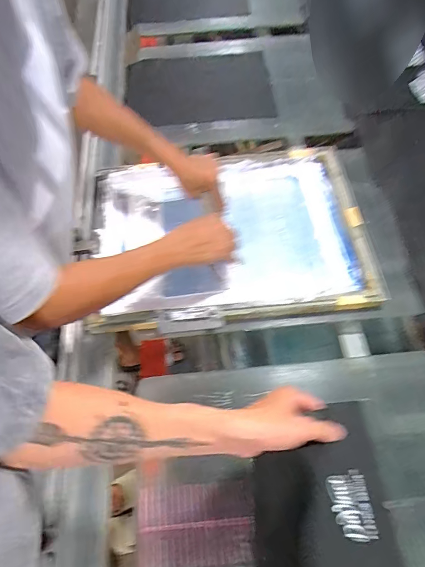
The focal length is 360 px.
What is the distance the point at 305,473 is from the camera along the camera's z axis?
555 millimetres

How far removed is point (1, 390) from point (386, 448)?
1.857 feet

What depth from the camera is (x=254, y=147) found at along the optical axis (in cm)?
100.8

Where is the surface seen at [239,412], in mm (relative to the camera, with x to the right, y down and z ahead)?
(31, 148, 409)

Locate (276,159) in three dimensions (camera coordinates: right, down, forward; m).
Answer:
(0.162, -0.314, 0.898)

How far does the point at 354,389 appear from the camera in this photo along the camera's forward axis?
0.621 metres

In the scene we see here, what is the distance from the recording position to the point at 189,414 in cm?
39.1

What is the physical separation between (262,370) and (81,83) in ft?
1.941

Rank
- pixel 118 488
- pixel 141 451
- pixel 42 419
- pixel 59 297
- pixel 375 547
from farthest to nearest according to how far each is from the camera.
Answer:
1. pixel 118 488
2. pixel 375 547
3. pixel 59 297
4. pixel 141 451
5. pixel 42 419

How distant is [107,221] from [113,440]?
514 millimetres

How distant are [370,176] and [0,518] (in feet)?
3.060

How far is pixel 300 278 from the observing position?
73.6 centimetres

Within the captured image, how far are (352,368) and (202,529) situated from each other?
0.362 metres

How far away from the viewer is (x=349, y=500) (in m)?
0.545

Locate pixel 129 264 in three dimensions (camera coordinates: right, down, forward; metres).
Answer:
(-0.113, -0.026, 0.485)

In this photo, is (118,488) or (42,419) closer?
(42,419)

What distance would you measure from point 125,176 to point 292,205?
399 mm

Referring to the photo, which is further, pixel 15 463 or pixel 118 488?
pixel 118 488

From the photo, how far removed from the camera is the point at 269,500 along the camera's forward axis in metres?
0.539

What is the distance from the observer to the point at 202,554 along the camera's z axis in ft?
1.699

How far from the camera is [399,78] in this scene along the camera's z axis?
1118 mm

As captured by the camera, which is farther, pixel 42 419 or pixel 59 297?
pixel 59 297

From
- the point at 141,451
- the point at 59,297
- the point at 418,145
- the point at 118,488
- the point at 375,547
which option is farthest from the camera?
the point at 118,488
